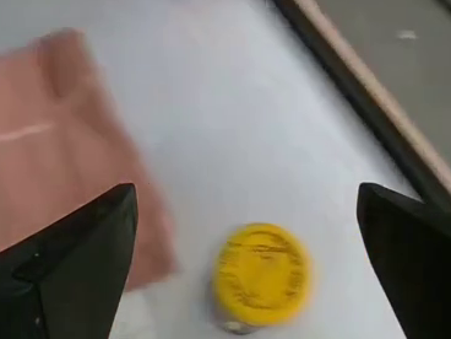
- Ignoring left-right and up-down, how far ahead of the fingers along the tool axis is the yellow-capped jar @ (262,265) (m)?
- 0.062m
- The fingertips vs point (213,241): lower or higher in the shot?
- higher
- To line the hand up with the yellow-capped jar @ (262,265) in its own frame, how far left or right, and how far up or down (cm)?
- right: 1.3cm and down: 7.3cm
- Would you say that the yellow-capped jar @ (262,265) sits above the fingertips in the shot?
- no
